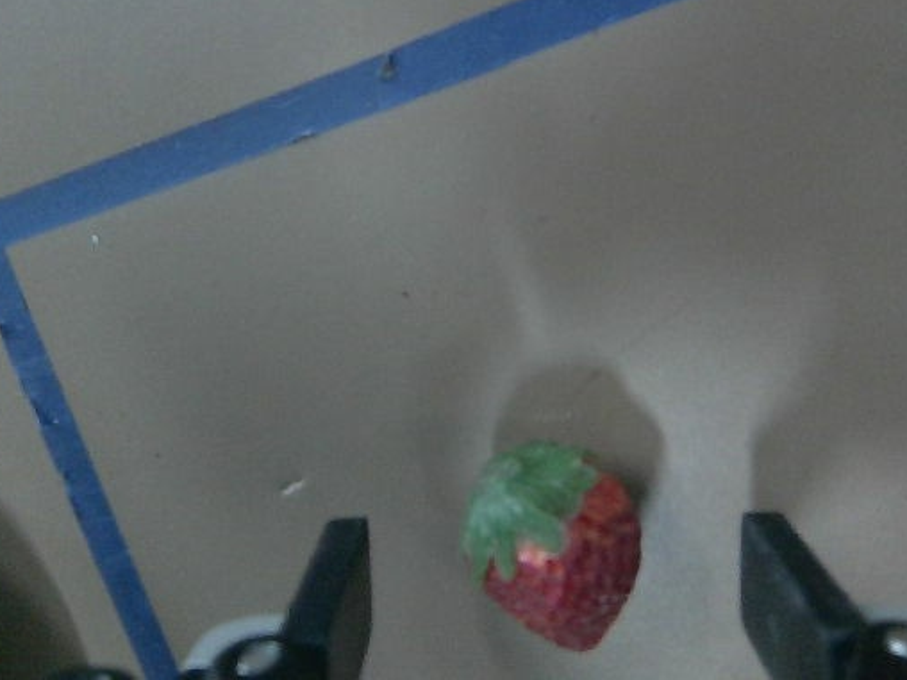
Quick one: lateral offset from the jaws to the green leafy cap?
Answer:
Left by 4 millimetres
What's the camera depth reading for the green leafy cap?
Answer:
154 millimetres
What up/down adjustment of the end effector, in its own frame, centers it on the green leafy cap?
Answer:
Up by 16 millimetres
